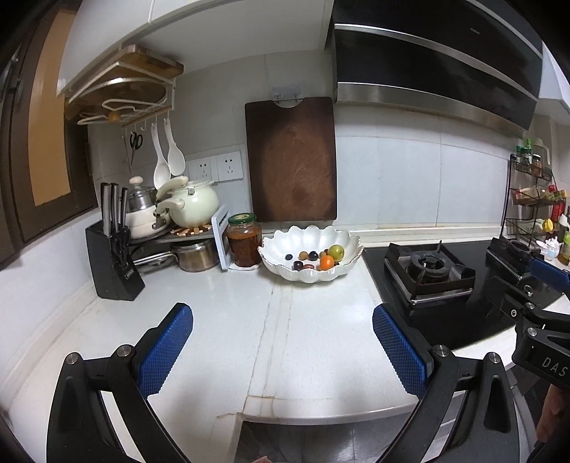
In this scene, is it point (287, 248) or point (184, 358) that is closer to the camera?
point (184, 358)

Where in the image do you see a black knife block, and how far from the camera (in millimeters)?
(114, 264), 456 millimeters

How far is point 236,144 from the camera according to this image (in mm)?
649

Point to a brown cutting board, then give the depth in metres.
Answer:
[292,160], 0.630 metres

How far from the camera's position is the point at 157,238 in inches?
22.92

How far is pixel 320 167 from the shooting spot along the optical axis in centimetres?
62.9

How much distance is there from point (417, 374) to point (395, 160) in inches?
28.21

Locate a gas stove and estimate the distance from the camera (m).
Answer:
(428, 274), 0.437 m

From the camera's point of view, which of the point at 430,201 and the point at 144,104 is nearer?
the point at 144,104

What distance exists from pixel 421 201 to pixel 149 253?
991 millimetres

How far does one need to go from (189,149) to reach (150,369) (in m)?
0.752

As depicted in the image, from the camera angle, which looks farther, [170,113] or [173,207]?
[170,113]

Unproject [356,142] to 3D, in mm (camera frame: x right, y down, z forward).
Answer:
(232, -309, 613)

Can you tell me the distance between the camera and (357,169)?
647 mm

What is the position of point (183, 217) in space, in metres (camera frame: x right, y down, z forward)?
(-0.285, -0.070, 0.584)

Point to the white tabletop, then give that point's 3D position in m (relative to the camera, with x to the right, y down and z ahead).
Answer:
(221, 321), at (-0.131, 0.171, 0.438)

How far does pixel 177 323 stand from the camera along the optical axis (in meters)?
0.091

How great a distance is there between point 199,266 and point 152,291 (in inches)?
6.66

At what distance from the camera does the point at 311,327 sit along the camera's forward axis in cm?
40.4

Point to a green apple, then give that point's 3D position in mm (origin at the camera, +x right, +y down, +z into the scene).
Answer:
[336, 252], at (148, 30, 593)

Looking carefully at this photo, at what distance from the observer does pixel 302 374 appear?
30.5cm

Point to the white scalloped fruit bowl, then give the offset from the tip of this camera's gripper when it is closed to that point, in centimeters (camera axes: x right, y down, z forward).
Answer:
(310, 272), offset (6.2, 3.5, 34.8)

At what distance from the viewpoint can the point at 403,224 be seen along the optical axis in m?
0.704
